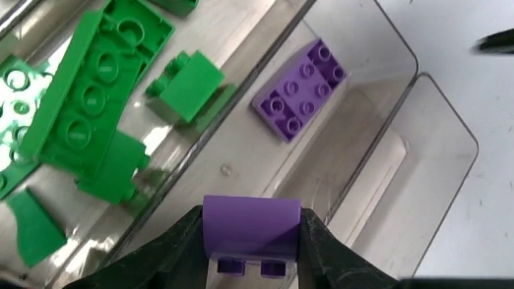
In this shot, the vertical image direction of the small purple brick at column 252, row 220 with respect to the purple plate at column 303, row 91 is down.
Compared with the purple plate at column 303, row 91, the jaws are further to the left in the image.
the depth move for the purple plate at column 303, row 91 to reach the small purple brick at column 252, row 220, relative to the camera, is closer
